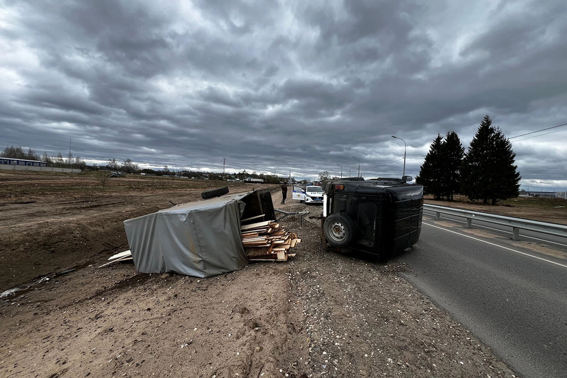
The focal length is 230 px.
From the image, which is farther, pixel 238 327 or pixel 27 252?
pixel 27 252

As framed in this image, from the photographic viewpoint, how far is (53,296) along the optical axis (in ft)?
17.4

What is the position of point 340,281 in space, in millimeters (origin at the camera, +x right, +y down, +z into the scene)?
(1107, 1790, 4402)

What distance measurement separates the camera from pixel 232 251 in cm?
522

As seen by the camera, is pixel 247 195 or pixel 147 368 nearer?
pixel 147 368

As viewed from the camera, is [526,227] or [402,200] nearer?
[402,200]

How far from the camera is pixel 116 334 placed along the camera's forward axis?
342 centimetres

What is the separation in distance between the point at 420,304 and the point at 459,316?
19.2 inches

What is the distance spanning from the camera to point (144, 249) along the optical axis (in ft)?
19.1

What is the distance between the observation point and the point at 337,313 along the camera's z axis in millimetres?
3318

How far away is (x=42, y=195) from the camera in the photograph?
17703 millimetres

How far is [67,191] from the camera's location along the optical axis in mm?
21547

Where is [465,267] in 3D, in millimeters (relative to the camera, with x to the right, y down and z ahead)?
(4153, 1794, 5207)

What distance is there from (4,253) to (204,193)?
19.6 feet

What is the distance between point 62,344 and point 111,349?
1.01m

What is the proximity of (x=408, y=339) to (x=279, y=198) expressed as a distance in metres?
25.2

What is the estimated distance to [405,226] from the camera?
5484mm

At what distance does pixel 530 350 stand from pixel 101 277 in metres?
8.48

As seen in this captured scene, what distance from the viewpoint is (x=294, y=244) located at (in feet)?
20.7

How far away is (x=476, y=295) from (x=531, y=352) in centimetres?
141

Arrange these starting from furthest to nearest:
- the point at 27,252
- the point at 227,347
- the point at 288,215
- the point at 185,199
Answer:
1. the point at 185,199
2. the point at 288,215
3. the point at 27,252
4. the point at 227,347

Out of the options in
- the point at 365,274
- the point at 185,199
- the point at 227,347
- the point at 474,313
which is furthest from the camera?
the point at 185,199

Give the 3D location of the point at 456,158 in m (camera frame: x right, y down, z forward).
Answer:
(25.24, -4.39, 33.38)
